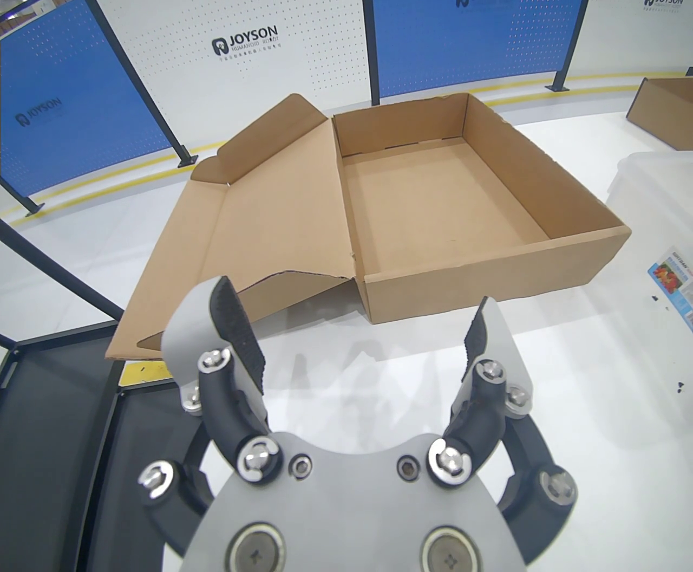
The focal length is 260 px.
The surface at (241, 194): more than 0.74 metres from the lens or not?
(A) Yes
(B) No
(B) No
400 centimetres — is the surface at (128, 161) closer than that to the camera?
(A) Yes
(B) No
(A) Yes
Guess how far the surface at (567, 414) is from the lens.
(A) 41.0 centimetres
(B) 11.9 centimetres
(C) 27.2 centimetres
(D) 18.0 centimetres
(D) 18.0 centimetres
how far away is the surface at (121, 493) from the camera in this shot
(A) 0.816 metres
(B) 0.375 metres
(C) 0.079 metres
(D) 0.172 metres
(B) 0.375 metres
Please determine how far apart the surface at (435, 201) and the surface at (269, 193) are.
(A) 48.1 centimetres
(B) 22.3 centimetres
(B) 22.3 centimetres
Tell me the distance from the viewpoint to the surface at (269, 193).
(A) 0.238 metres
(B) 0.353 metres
(B) 0.353 metres
